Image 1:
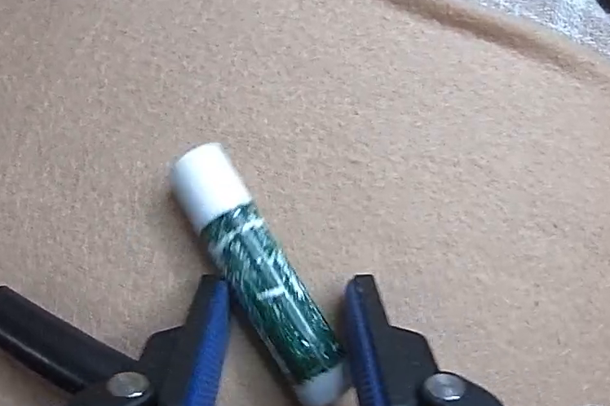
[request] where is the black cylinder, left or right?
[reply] Left
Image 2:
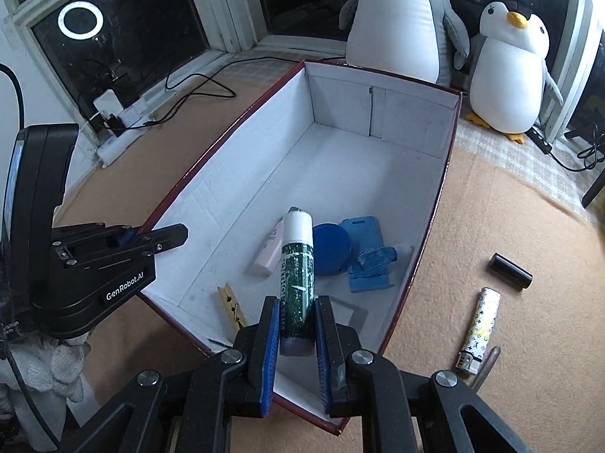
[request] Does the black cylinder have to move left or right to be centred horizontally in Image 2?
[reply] Left
